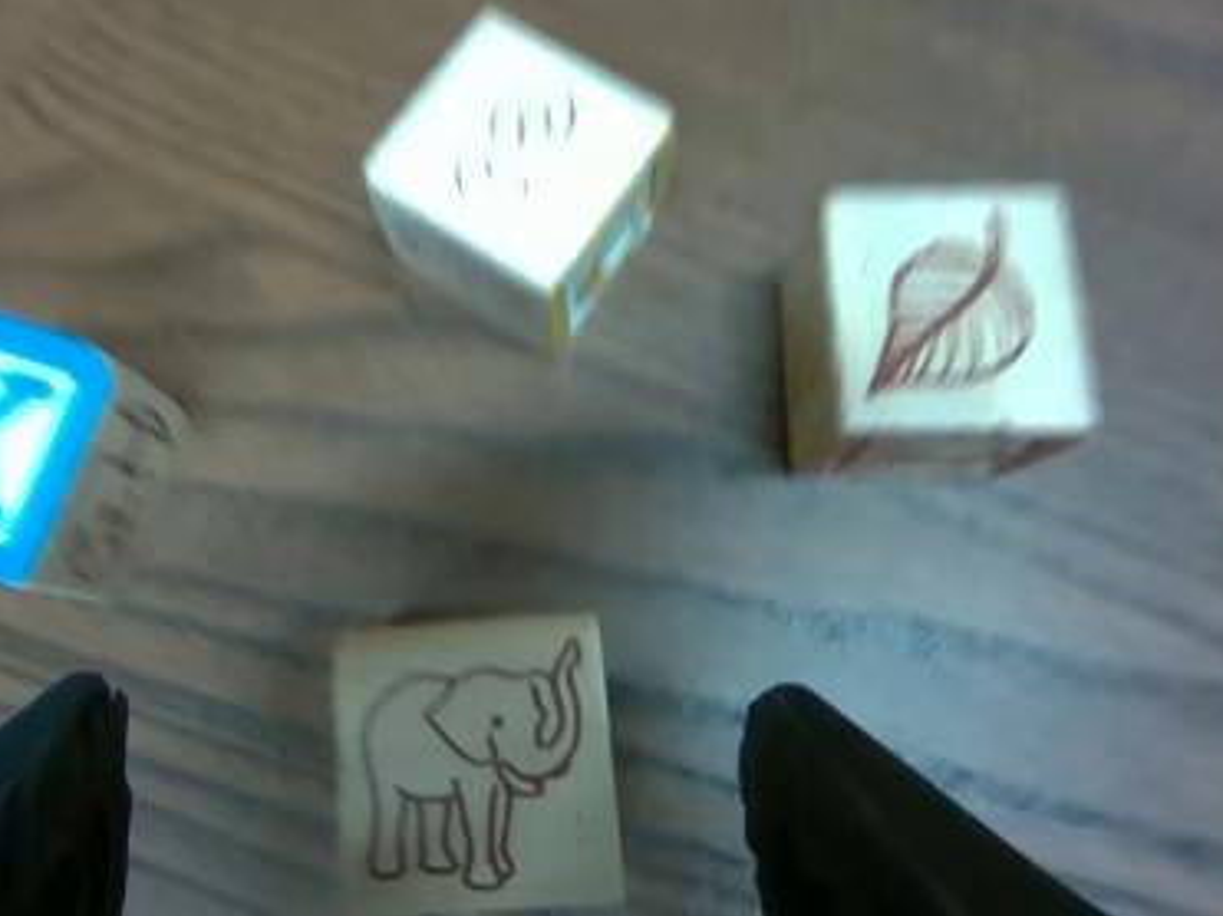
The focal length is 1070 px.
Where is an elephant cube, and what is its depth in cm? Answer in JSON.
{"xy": [466, 696], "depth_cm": 11.8}
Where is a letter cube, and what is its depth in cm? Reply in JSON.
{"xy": [14, 436], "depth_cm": 13.2}
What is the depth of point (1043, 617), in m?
0.143
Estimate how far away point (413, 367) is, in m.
0.162
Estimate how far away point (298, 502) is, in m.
0.157
